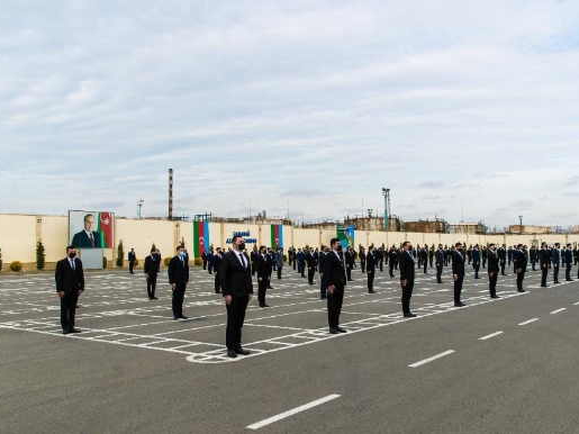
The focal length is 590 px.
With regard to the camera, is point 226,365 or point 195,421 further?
point 226,365

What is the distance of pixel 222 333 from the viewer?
39.7 feet

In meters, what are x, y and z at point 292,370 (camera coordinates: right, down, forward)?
(0.05, 2.14, 8.17)

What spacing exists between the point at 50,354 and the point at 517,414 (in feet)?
24.5

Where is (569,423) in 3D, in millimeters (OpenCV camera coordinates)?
(2692, 1985, 5545)

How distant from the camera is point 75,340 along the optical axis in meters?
11.5

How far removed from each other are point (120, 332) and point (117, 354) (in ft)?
9.65

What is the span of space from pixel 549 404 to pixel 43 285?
2928cm

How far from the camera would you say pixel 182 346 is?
10.4 m

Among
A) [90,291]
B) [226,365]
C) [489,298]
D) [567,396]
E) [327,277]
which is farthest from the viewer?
[90,291]

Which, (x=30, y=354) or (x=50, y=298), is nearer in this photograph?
(x=30, y=354)

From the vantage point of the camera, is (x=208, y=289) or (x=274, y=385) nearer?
(x=274, y=385)

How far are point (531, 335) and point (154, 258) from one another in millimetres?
14259

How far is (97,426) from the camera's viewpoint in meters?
5.66

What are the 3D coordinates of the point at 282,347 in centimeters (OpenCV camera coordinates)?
(-11, 226, 1012)

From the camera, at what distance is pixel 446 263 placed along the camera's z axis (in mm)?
49533

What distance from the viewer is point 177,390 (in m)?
7.06

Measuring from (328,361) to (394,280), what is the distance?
77.6ft

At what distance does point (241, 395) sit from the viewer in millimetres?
6790

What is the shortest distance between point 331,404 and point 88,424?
2.48m

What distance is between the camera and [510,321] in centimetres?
1347

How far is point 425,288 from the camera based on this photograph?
83.3ft

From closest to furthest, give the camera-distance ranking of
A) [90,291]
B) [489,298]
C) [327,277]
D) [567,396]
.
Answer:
[567,396], [327,277], [489,298], [90,291]
